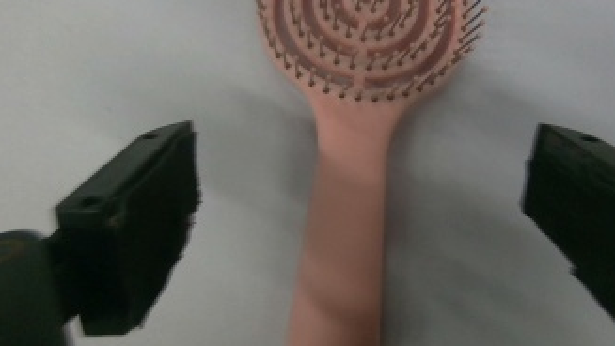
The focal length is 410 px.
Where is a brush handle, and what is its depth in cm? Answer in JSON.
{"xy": [335, 320], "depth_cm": 11.1}
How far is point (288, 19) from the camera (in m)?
0.132
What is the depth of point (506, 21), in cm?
14.3
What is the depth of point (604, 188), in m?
0.070
